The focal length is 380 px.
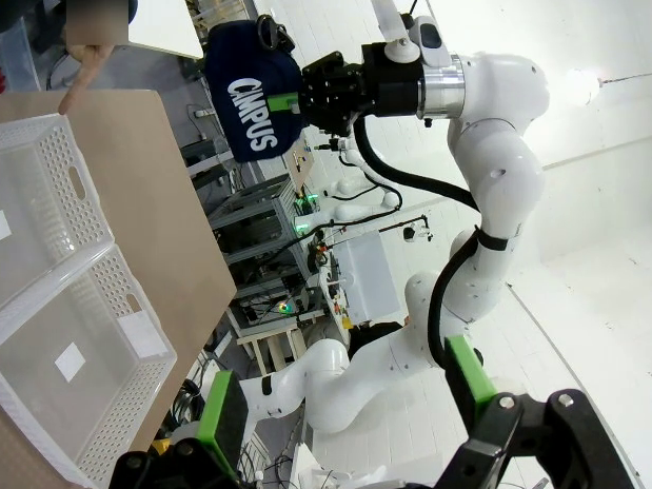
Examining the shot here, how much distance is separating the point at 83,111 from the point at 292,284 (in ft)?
7.010

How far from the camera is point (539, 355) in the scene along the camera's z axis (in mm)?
2675

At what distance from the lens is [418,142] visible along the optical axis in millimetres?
3624

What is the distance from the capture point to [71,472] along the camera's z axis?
31.5 cm

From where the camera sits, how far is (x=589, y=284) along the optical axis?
3148 millimetres

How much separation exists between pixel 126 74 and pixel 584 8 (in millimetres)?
4291

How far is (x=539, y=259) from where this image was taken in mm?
3865

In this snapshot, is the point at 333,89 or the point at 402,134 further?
the point at 402,134

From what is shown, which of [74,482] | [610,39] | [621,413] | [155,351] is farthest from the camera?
[610,39]

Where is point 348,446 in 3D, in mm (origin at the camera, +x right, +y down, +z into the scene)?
(173, 1550, 2660)

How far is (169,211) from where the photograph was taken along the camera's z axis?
2.599 feet

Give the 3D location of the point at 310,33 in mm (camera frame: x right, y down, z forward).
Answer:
(-147, -2015, 3268)

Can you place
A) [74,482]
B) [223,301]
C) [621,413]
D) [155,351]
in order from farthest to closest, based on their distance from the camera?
[621,413] > [223,301] > [155,351] > [74,482]

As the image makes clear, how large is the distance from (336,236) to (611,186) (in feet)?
11.050

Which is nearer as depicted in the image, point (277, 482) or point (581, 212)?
point (277, 482)

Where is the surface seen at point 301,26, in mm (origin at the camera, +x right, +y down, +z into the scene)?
(-227, -2081, 3250)

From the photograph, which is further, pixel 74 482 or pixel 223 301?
pixel 223 301

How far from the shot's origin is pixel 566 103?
3239 mm

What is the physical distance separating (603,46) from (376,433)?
4.416 meters

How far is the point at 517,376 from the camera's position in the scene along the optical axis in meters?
2.606

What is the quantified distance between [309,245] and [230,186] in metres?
0.986

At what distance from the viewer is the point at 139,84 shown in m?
2.168

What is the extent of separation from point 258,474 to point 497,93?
3.810 ft
